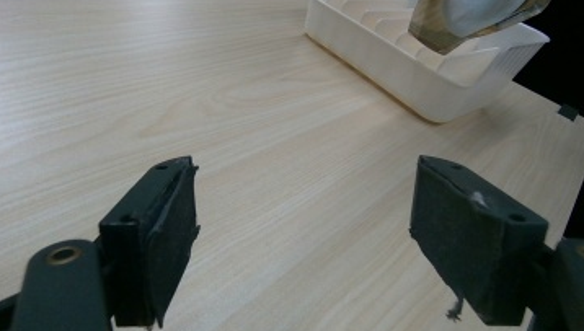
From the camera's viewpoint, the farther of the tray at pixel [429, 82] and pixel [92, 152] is the tray at pixel [429, 82].
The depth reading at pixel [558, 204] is 315mm.
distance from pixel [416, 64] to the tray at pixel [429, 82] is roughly 21mm
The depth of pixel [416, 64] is 338mm.
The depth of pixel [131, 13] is 366mm.
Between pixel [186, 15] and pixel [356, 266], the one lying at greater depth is pixel [186, 15].
